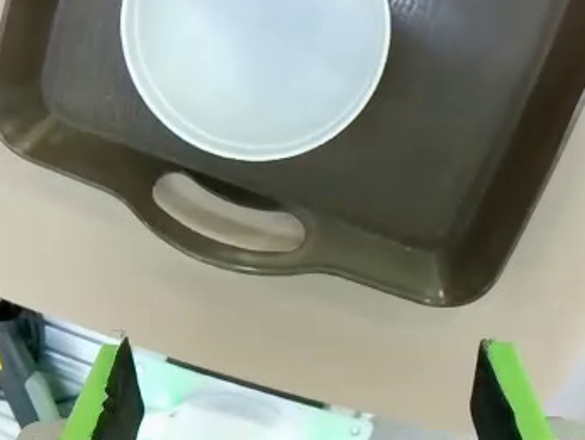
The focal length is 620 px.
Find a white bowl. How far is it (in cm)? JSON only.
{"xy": [258, 22], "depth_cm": 29.2}
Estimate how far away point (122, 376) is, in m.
0.126
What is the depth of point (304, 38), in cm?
29.4
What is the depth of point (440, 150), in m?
0.312
